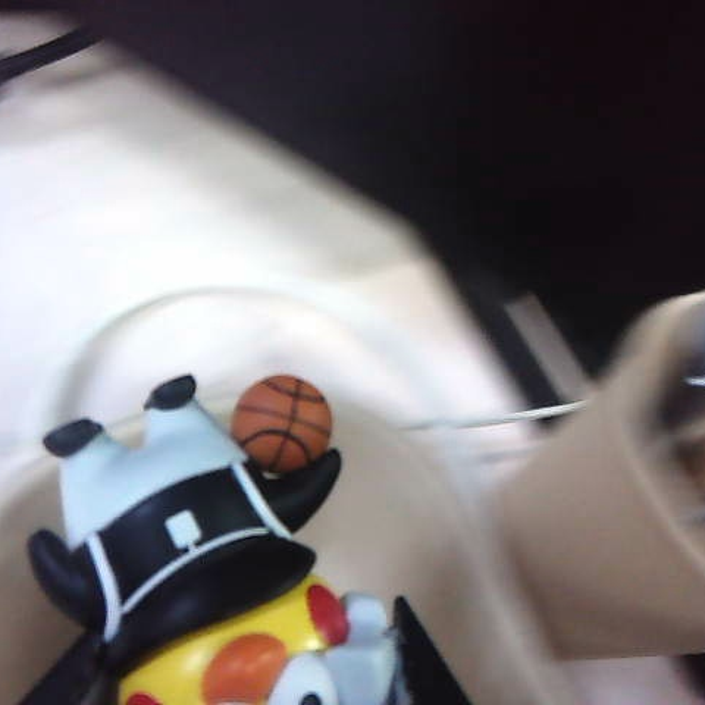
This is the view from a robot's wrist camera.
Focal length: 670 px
Which way and how far, horizontally and vertically, to line the fingers up with the glossy plastic doll at (204,588)? Report lengths in m.

Left: 0.005 m, up: 0.015 m.

The glossy plastic doll at (204,588) is how far from the camera? Report lengths in m.

Roughly 0.081 m.

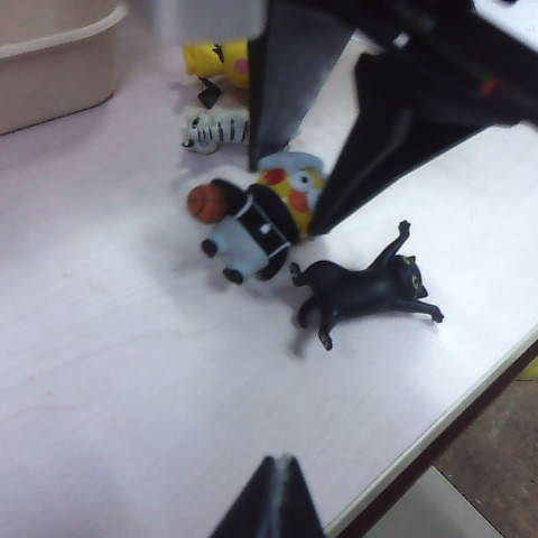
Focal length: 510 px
Which way and how far, horizontally and vertically, to line the fingers up with the pale-blue doll at (258,220)? Report lengths in m.

Left: 0.021 m, up: 0.001 m.

The pale-blue doll at (258,220) is how far from the camera? Report lengths in m.

Roughly 0.197 m.

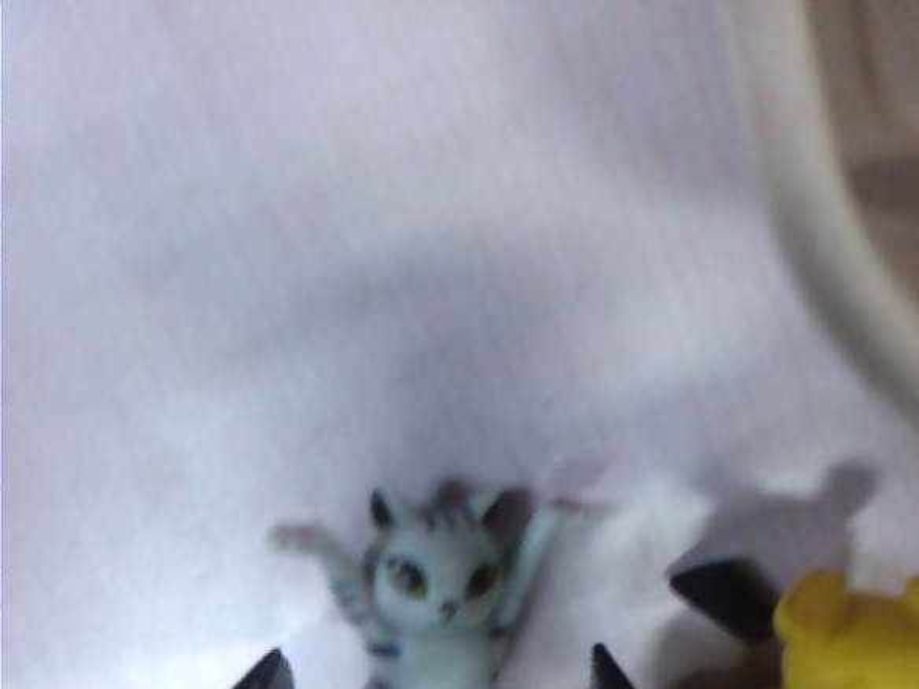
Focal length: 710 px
The yellow doll at (858,663) is how far from the camera? Report lengths in m.

Roughly 0.092 m.

